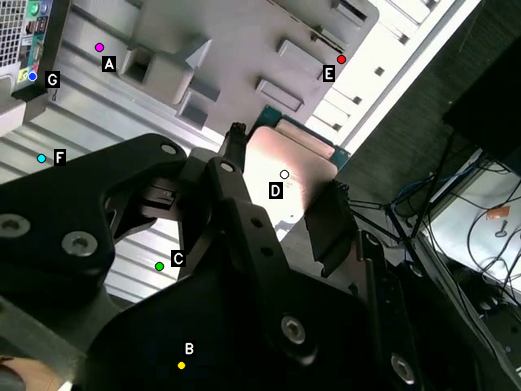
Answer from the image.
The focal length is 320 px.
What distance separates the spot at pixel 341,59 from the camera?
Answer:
35.5 cm
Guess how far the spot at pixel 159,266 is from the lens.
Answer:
54.1 cm
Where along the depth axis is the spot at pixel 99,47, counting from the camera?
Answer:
35.9 cm
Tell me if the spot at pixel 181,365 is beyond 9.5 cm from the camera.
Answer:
no
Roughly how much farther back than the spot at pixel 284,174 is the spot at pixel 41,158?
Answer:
28.9 cm
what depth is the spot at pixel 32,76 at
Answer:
35.1 cm
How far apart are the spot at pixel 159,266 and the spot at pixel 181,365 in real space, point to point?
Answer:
51.8 cm
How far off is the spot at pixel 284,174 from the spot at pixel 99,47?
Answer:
32.6 cm
